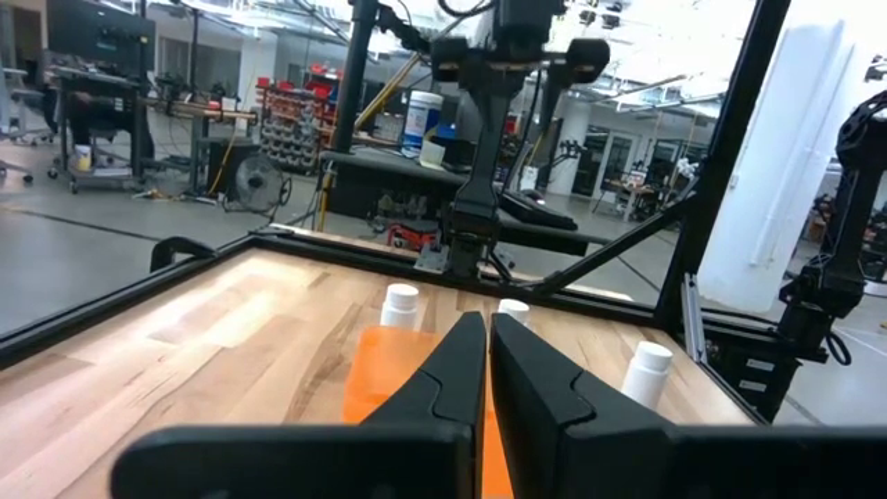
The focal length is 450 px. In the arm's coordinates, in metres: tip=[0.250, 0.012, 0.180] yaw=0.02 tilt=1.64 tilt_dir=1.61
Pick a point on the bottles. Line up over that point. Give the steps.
Bottles: pixel (402, 305)
Where the gripper would land: below the picture
Error right in the picture: about -0.032 m
Error up in the picture: about 0.361 m
Picture right, in the arm's axes = (cos(yaw), sin(yaw)) = (cos(0.02), sin(0.02)) = (1.000, 0.020)
Picture up, in the arm's axes = (-sin(yaw), cos(yaw)) = (-0.020, 1.000)
Move = error right * picture right + error up * picture up = -0.032 * (1.000, 0.020) + 0.361 * (-0.020, 1.000) = (-0.039, 0.360) m
Goal = tip + move = (0.250, 0.012) + (-0.039, 0.360) = (0.211, 0.372) m
Distance to move = sqrt((-0.039)^2 + 0.360^2) = 0.362 m
Lined up before the move (within 0.02 m)? 0.362 >= 0.02, so no
